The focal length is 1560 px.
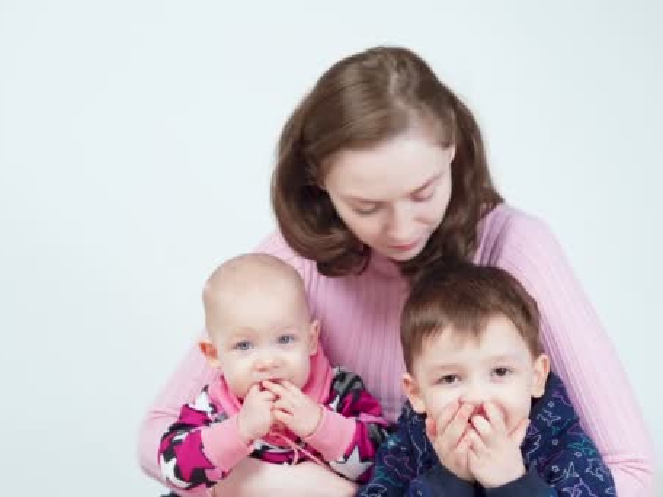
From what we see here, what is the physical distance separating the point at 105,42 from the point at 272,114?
2.29 ft

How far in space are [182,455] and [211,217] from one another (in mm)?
2358

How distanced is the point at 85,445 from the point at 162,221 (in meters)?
0.92

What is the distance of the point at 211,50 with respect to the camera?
5894mm

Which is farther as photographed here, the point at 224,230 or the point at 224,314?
the point at 224,230

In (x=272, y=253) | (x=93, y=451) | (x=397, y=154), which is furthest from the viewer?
(x=93, y=451)

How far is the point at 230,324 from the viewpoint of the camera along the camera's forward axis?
11.0ft

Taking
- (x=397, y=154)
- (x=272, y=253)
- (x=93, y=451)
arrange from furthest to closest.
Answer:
(x=93, y=451) → (x=272, y=253) → (x=397, y=154)

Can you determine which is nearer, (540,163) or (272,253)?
(272,253)

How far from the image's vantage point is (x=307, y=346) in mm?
3455

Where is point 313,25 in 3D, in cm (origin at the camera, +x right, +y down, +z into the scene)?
(-7, -83, 580)

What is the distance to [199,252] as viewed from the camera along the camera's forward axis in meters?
5.63

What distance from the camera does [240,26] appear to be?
5876 millimetres

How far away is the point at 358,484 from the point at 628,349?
2.07 m

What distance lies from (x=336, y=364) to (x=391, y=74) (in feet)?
2.76

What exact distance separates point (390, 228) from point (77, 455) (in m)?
2.27

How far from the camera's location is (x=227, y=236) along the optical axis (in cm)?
563

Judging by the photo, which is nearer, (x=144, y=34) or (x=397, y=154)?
(x=397, y=154)

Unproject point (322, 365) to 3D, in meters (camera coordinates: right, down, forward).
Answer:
(-0.02, 0.27, 3.55)

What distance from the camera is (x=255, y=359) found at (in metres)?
3.37

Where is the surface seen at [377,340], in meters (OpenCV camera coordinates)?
(0.11, 0.22, 3.76)

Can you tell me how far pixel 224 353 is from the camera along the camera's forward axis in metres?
3.41

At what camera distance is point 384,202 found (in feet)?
10.6
